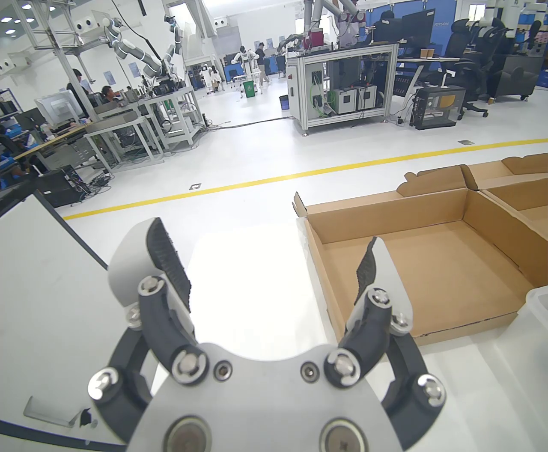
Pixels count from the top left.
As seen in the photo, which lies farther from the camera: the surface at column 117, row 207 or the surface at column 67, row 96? The surface at column 67, row 96
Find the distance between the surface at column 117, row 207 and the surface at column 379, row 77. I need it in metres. 3.73 meters
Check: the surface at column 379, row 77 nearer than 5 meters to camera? Yes
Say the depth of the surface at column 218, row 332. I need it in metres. 0.31 meters
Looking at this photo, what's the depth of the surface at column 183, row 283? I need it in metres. 0.11 meters
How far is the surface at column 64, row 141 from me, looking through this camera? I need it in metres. 2.93 meters
